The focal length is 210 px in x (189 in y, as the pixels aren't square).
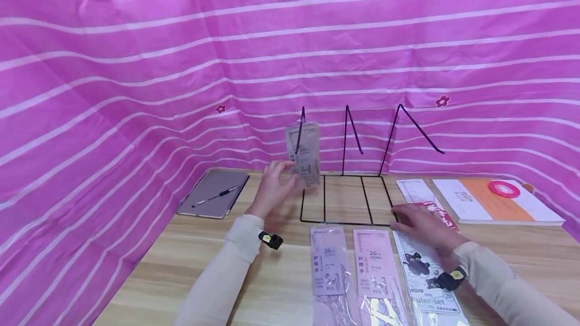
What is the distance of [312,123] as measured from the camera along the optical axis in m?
0.49

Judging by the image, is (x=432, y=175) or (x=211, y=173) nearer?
(x=432, y=175)

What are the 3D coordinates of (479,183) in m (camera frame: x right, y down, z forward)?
(0.559, 0.068, 0.632)

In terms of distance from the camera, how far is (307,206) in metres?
0.61

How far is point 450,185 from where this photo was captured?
63.6 centimetres

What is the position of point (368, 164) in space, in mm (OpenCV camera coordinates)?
(249, 4, 694)

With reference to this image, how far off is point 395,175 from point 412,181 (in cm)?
5.2

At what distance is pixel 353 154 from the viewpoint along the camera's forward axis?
2.262ft

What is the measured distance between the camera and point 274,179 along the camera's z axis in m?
0.49

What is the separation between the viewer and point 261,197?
18.48 inches

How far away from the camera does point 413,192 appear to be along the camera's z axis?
2.070ft

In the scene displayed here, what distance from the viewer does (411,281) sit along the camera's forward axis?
1.402 feet

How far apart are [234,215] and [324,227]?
26.0 centimetres

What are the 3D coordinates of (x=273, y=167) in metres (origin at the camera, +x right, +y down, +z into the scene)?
(-0.048, 0.013, 0.506)

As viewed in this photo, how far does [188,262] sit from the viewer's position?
0.49 m

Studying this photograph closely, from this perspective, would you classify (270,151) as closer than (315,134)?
No

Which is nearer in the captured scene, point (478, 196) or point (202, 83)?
point (202, 83)

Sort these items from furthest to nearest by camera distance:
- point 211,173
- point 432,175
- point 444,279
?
point 211,173 → point 432,175 → point 444,279

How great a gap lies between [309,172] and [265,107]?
0.742ft

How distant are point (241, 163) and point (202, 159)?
0.14 meters

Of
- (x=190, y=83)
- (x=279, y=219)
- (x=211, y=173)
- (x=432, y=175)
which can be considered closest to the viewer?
(x=190, y=83)

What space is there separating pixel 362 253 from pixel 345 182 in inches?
10.19

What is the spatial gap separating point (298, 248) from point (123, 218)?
39.4cm
